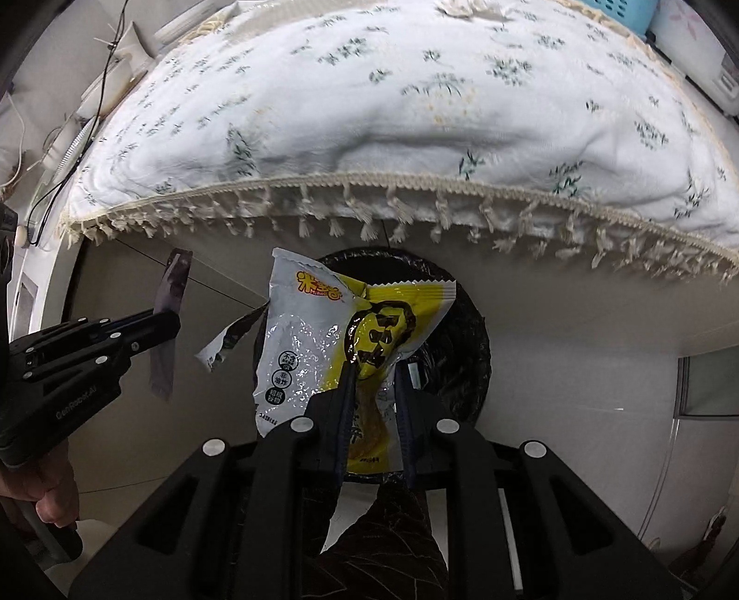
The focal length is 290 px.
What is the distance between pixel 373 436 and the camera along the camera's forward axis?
0.368 ft

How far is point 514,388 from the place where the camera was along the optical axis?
80.2 cm

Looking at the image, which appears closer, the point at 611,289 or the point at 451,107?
the point at 451,107

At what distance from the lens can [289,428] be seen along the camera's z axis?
0.246ft

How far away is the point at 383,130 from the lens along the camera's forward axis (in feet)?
0.444

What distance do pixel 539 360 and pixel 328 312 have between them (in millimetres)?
907

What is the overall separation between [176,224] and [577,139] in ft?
1.298

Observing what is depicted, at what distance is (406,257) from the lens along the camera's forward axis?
1.075ft

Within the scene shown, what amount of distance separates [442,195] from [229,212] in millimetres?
189

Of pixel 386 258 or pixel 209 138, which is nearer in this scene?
pixel 209 138

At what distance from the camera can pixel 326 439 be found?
0.075 meters

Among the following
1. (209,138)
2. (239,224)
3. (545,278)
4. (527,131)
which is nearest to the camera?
(527,131)

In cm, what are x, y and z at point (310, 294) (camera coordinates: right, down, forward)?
(-2.7, -0.3, 12.9)

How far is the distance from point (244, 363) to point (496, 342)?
0.774m

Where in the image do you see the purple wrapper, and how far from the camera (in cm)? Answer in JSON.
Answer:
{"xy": [172, 286], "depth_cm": 15.2}

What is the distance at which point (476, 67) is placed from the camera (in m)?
0.131

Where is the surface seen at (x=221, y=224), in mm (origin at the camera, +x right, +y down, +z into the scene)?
(-168, -86, 288)

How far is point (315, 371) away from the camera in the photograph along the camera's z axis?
0.130 metres
